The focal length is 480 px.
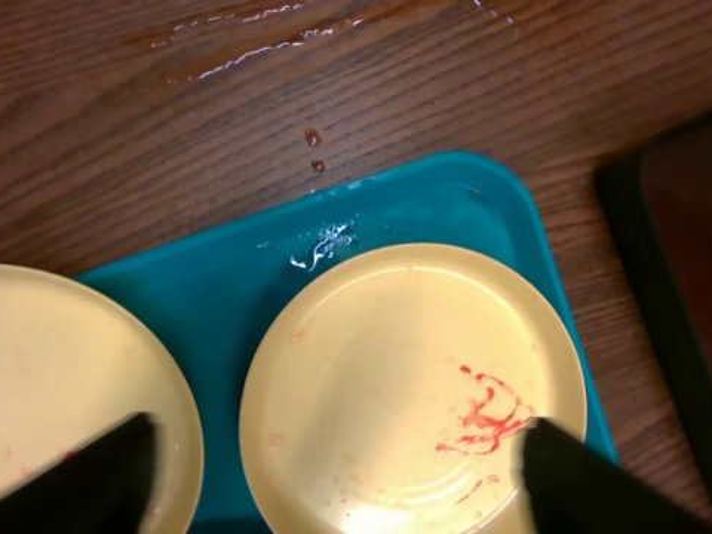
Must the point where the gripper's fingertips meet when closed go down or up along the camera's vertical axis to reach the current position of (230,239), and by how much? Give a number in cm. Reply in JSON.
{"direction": "up", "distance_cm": 4.8}

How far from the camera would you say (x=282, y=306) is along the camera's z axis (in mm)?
260

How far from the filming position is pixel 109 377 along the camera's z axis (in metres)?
0.240

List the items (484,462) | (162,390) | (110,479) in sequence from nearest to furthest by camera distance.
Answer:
(110,479)
(162,390)
(484,462)

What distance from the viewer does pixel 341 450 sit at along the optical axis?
0.264 metres

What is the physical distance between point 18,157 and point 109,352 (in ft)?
0.364

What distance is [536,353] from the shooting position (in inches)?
10.96

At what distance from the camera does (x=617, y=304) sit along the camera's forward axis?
292mm

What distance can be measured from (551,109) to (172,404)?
266mm

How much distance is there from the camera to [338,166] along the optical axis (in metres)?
0.266

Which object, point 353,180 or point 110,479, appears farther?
point 353,180

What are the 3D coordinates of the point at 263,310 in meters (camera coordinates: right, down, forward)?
(-0.050, 0.024, 0.259)

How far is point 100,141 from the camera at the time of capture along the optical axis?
0.247 metres

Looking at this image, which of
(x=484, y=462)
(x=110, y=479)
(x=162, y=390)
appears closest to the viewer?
(x=110, y=479)

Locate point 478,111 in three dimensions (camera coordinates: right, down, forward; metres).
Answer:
(0.070, -0.088, 0.277)

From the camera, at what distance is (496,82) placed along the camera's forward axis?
0.278 meters

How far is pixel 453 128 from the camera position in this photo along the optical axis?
0.275 m

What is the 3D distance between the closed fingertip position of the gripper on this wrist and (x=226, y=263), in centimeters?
17.7

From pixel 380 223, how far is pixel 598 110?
148 millimetres

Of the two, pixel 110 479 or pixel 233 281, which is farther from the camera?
pixel 233 281

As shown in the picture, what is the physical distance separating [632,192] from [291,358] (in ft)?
0.656

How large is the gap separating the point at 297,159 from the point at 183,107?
66mm

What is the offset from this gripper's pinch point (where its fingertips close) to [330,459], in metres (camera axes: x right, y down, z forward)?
(-0.011, 0.072, 0.169)

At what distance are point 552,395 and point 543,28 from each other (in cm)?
21.2

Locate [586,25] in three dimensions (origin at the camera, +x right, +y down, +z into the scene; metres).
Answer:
(0.135, -0.142, 0.285)

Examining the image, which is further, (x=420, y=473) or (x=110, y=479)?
(x=420, y=473)

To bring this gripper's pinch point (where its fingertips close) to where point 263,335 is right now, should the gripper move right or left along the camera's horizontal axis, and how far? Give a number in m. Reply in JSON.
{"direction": "left", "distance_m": 0.046}
